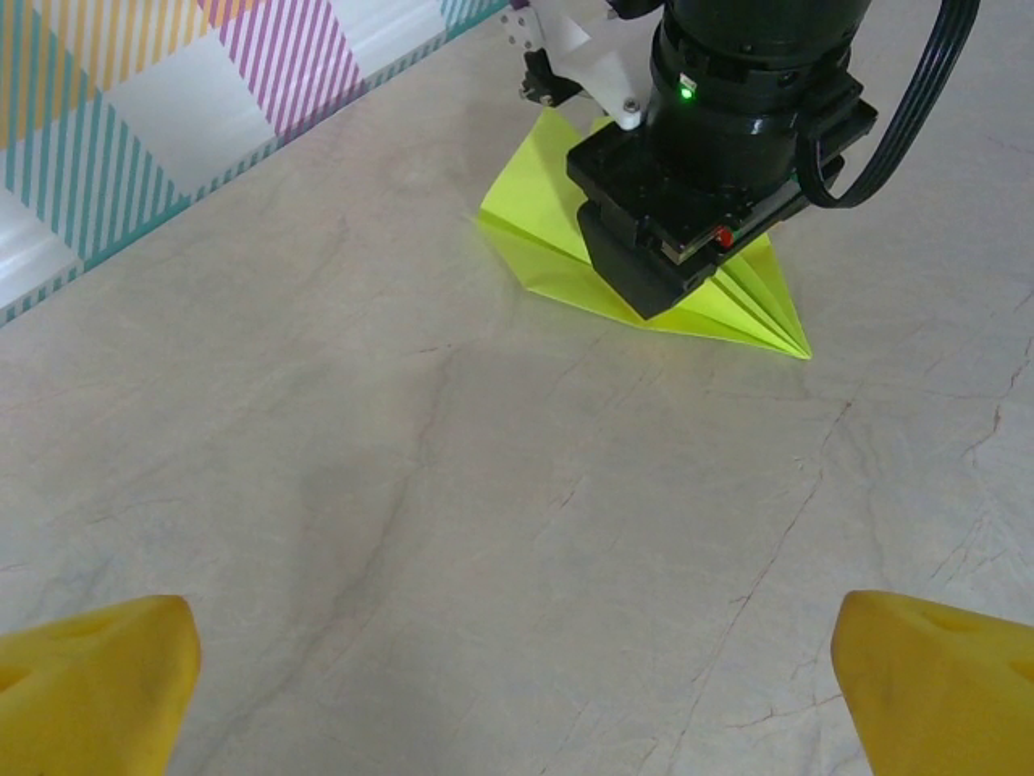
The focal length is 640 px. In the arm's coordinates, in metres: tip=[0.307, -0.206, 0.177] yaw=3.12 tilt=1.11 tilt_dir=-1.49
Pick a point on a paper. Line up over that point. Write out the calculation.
Paper: pixel (745, 306)
Where the gripper would land: (606, 763)
Error right in the picture ≈ 0.083 m
Error up in the picture ≈ 0.177 m
Picture right, in the arm's axes = (cos(yaw), sin(yaw)) = (cos(3.12), sin(3.12)) = (-1.000, 0.022)
Picture up, in the arm's axes = (-sin(yaw), cos(yaw)) = (-0.022, -1.000)
Move = error right × picture right + error up × picture up = 0.083 × (-1.000, 0.022) + 0.177 × (-0.022, -1.000) = (-0.087, -0.175) m
Goal = tip + move = (0.307, -0.206) + (-0.087, -0.175) = (0.220, -0.381) m
Distance to move = √((-0.087)² + (-0.175)²) = 0.195 m
Lined up already (within 0.02 m)? 0.195 ≥ 0.02, so no
